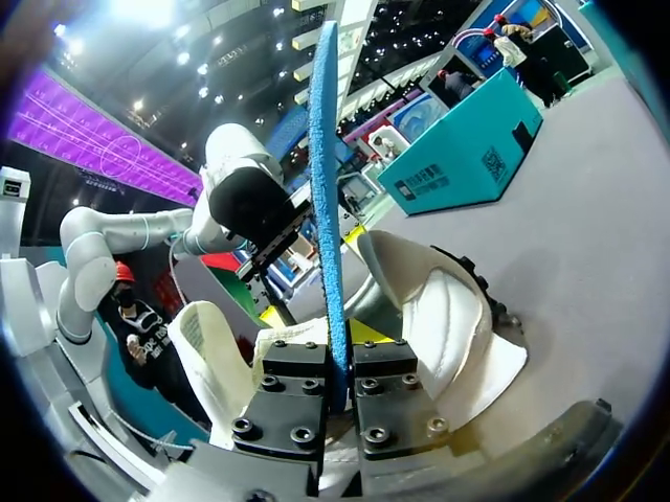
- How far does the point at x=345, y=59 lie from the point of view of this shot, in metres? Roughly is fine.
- About 6.0 m.
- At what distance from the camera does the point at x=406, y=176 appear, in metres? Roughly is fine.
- The camera is 0.4 m from the point at x=406, y=176.
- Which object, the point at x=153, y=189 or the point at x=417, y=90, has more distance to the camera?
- The point at x=417, y=90.
